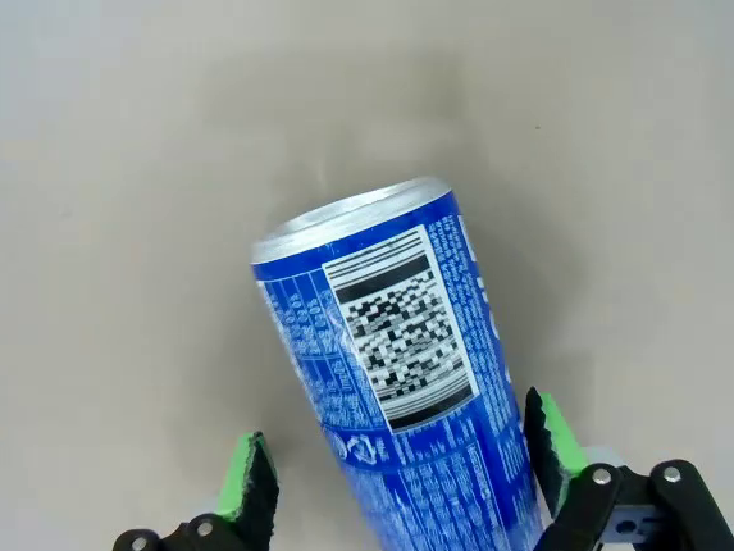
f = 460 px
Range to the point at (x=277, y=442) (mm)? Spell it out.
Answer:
One hundred fifty-seven millimetres
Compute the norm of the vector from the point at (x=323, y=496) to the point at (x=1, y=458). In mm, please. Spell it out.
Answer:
One hundred fifty-eight millimetres
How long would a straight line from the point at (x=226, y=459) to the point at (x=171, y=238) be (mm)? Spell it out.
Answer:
Eighty-three millimetres
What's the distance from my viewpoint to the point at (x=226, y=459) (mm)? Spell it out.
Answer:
One hundred fifty-eight millimetres
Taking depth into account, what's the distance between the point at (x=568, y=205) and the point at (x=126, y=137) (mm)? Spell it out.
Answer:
One hundred fifty-one millimetres
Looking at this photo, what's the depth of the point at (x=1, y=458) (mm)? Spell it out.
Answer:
One hundred fifty-eight millimetres
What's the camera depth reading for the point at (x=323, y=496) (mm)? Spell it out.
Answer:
One hundred sixty-two millimetres
